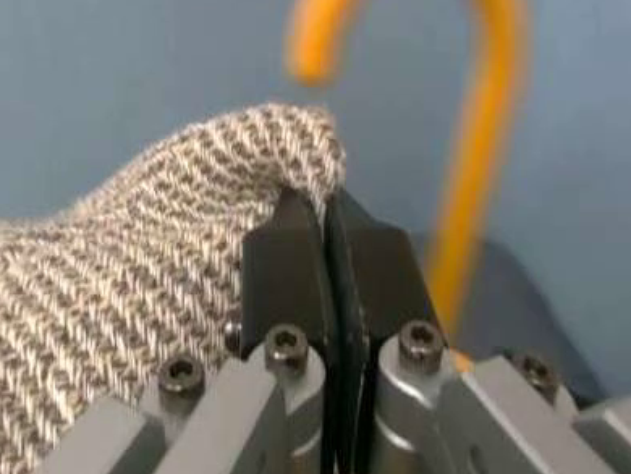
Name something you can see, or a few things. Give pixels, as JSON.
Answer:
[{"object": "yellow hanger", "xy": [479, 71]}]

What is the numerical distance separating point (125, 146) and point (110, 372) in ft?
1.475

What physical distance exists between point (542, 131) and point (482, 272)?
0.139m

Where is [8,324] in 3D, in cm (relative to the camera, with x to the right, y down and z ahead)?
(-8.5, 1.8, 13.6)

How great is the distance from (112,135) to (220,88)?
0.400 ft

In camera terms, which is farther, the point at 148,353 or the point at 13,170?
the point at 13,170

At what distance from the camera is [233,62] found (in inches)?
20.60

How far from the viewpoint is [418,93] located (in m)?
0.587

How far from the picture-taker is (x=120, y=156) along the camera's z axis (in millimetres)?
544

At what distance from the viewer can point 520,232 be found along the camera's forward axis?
652mm

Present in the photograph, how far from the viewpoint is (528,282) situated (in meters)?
0.648

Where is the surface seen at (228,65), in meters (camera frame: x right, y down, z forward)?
(-0.089, -0.131, 0.523)

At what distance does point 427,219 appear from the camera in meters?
0.687

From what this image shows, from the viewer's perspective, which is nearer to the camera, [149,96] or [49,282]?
[49,282]

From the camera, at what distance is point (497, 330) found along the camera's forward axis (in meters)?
0.605

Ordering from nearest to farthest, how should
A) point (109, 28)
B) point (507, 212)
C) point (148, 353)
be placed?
point (148, 353)
point (109, 28)
point (507, 212)

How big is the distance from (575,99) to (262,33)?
1.063 feet

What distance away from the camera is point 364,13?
1.726 feet
